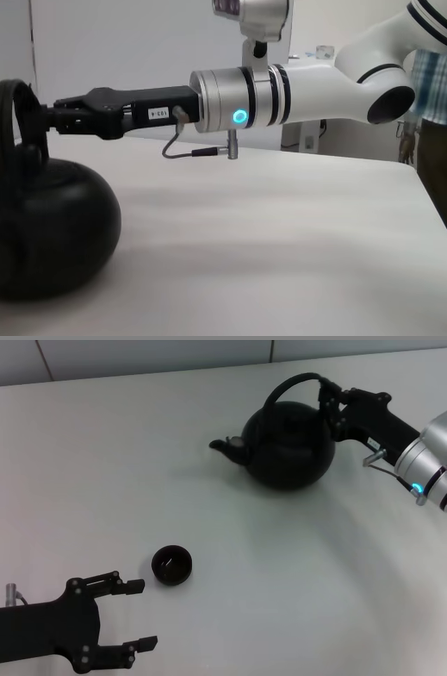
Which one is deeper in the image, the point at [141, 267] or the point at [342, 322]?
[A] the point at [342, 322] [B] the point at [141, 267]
[B]
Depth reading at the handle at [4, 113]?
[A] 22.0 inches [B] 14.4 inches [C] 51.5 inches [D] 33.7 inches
[B]
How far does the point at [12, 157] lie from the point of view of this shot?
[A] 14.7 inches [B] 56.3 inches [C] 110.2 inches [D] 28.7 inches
[A]
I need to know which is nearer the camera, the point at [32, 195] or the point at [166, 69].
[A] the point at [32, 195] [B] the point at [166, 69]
[A]
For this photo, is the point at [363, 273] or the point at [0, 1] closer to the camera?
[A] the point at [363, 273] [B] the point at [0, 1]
[A]
